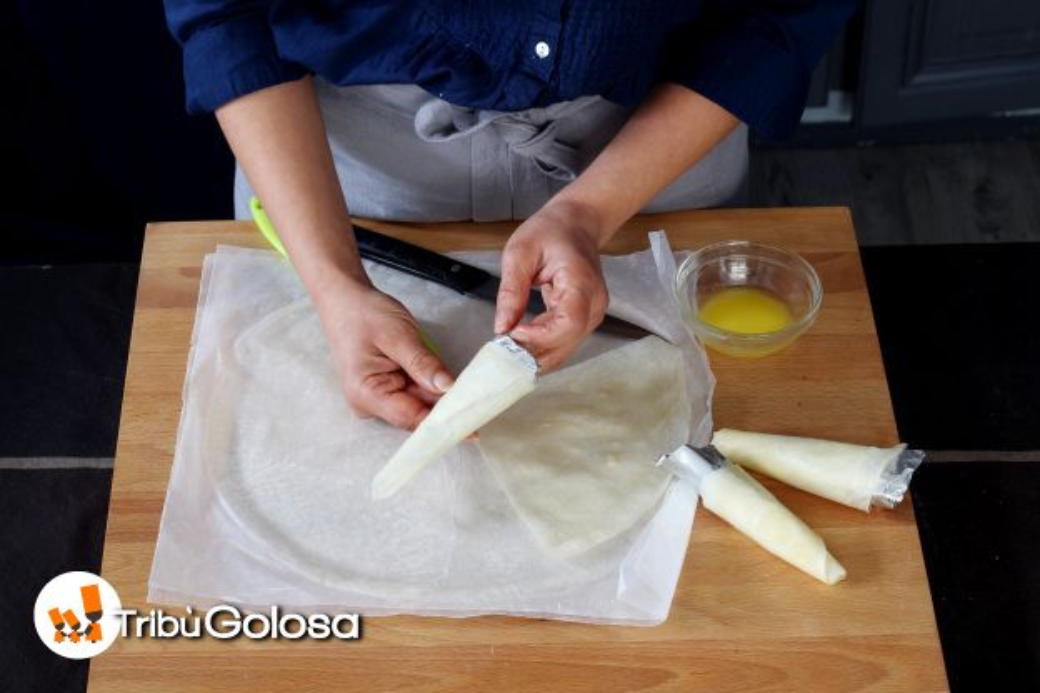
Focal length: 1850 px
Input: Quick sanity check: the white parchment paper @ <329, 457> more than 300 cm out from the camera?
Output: no
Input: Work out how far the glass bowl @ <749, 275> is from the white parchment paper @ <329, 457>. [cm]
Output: 33 cm
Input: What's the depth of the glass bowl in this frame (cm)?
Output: 130 cm
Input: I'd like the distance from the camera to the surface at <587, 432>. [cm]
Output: 121 cm
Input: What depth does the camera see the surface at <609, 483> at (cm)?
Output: 117 cm
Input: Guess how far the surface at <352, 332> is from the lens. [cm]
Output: 120 cm
